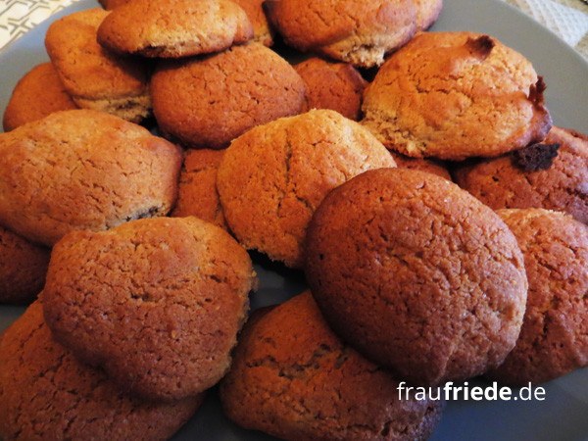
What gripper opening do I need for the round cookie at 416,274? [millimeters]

About 66 mm across.

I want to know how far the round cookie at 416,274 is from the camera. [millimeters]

Estimated at 136 mm.

